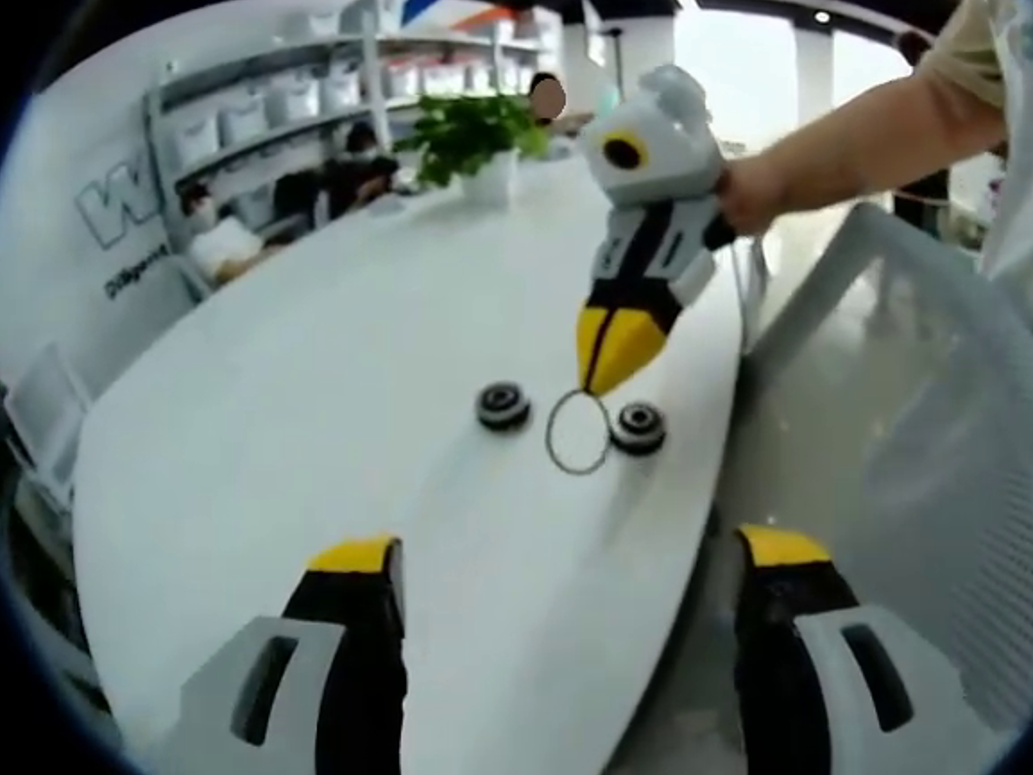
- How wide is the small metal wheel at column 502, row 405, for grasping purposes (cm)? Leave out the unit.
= 4
